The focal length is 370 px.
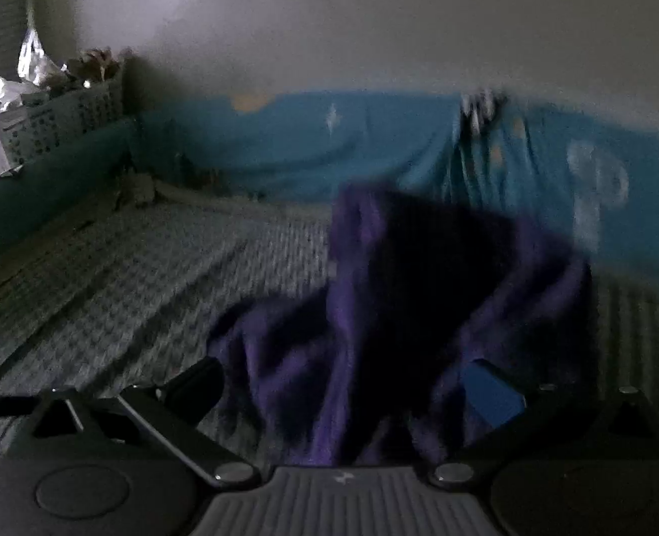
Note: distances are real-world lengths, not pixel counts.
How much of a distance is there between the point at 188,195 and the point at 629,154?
676mm

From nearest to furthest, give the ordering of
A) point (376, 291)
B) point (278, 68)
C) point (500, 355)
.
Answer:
point (500, 355), point (376, 291), point (278, 68)

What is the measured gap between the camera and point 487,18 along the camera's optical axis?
383 millimetres

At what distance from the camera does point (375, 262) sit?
239 millimetres

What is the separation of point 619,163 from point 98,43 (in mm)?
1221

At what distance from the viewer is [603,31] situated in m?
0.305

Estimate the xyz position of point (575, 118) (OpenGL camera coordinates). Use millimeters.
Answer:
(282, 174, -342)

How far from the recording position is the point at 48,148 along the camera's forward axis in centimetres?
62.9

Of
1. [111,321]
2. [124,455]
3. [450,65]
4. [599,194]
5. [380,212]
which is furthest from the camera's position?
[450,65]

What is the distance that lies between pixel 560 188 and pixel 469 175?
0.109m

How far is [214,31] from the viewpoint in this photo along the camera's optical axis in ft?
1.980

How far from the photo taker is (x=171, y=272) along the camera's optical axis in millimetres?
460

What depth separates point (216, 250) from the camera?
0.480 metres

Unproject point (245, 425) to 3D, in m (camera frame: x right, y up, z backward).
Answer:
(-0.065, -0.120, -0.266)

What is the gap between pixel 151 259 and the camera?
1.609ft

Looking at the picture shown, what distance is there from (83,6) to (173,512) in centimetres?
131.2

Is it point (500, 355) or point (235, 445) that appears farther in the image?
point (235, 445)

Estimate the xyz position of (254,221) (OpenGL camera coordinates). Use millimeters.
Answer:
(-109, 67, -537)

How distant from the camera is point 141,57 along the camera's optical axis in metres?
0.731

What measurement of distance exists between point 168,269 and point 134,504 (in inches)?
18.04

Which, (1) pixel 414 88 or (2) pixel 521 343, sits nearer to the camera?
(2) pixel 521 343

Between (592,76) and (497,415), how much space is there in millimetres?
476

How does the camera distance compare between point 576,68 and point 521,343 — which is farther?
point 576,68
